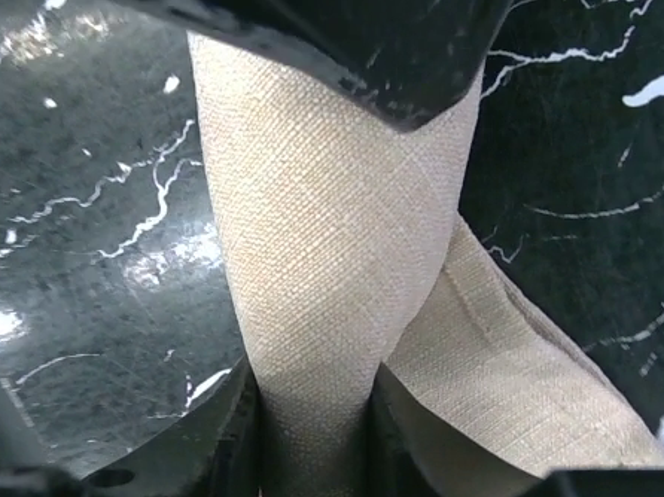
1. How long would a straight line from the surface at (660, 81) to the surface at (358, 137) be? Give it in inches. A rough figure will do.
3 in
2. depth of the surface at (350, 231)
Give it in inches. A rough figure will do.
4 in
3. camera to the napkin at (329, 228) distance pls
Give it in inches. A rough figure will do.
4 in
4. Tell me the distance between the camera and the surface at (358, 137). Give it in inches. A rough figure will do.
4 in
5. depth of the surface at (149, 182)
Give it in inches. A rough figure will do.
6 in
